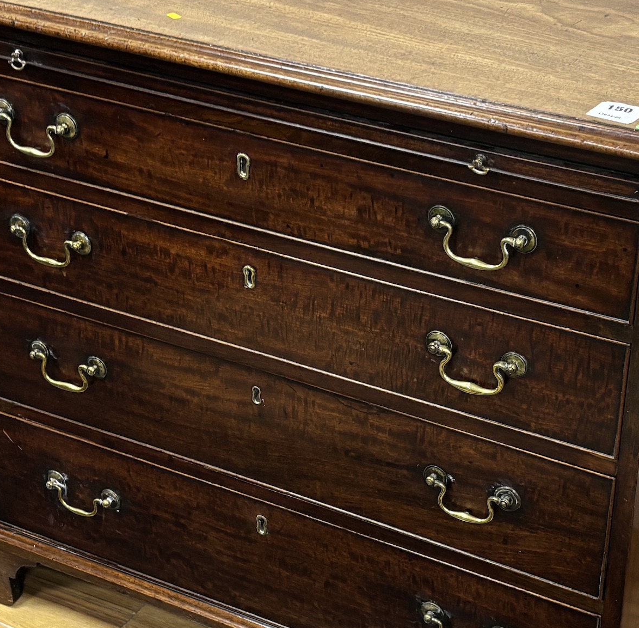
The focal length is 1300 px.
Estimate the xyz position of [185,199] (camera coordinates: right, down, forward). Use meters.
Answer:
(-0.15, -0.13, 1.51)

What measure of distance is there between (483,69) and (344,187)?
19 centimetres

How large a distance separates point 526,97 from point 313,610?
0.80 metres

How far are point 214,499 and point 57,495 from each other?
0.28m

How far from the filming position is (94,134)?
5.01 ft

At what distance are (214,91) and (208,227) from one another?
0.57 ft

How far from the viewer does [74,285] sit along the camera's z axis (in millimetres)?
1668

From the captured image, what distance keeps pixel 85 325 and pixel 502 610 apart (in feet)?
2.11

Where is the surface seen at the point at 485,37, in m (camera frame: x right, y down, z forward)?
(0.18, -0.29, 1.39)

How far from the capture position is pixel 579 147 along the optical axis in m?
1.20

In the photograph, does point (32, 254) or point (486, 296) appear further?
point (32, 254)

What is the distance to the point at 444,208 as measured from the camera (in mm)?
1331

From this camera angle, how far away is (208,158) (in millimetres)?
1463

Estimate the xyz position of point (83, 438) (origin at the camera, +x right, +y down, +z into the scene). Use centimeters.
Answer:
(-33, 17, 180)

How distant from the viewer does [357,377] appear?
1502mm

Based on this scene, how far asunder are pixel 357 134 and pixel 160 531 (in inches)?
28.6

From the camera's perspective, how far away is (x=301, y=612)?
1.74m

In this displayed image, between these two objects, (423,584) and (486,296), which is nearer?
(486,296)

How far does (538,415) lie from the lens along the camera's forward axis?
1401 mm

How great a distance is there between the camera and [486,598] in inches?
61.7
